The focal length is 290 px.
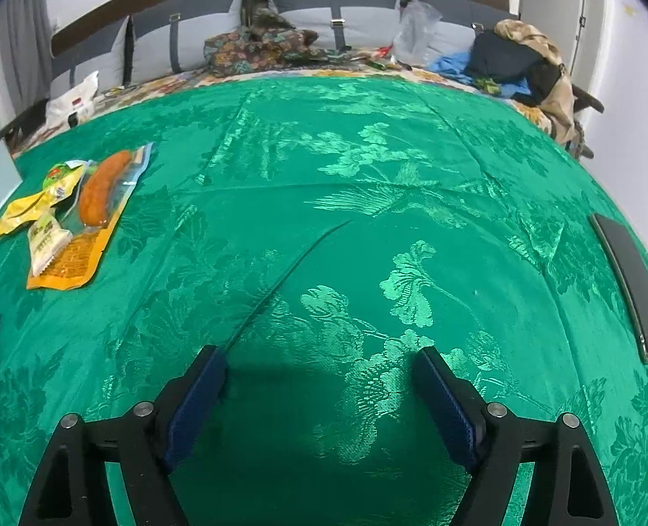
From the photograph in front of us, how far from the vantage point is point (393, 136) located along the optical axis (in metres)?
0.261

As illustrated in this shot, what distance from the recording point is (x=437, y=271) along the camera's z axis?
15.1 centimetres

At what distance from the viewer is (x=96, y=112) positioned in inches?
28.91

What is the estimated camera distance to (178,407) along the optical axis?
2.67 inches

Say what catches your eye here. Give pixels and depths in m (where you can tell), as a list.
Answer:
- sausage pack (100, 195): 0.183 m
- dark flat phone-like slab (636, 283)

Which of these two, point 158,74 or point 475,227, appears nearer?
point 475,227

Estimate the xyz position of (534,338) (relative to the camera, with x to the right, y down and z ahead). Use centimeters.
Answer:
(11.5, 4.0, 12.2)

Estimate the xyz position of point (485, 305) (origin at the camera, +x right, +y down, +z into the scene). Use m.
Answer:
(0.087, 0.022, 0.136)

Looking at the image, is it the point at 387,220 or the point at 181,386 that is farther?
the point at 387,220

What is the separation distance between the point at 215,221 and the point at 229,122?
180 millimetres

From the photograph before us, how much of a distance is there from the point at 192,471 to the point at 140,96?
3.696 feet

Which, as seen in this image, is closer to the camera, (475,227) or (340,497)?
(340,497)

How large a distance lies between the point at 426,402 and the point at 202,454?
0.092m

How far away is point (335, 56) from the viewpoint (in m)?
0.760

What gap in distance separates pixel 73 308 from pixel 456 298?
230 millimetres

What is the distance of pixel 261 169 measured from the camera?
0.707 ft

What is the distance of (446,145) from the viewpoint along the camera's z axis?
0.836 ft

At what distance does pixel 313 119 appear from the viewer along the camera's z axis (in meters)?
0.284
